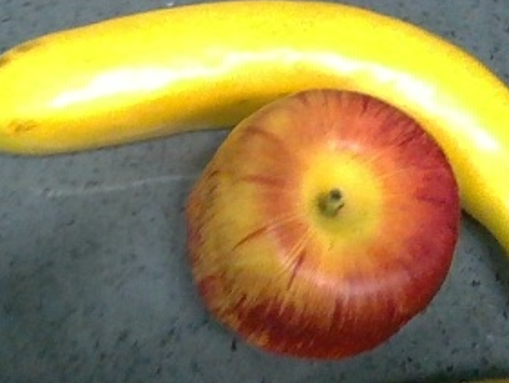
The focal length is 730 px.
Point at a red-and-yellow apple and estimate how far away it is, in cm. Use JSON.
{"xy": [325, 207], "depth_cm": 17.1}
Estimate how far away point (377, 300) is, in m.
0.167
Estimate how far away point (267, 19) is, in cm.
23.1
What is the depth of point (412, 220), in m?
0.172
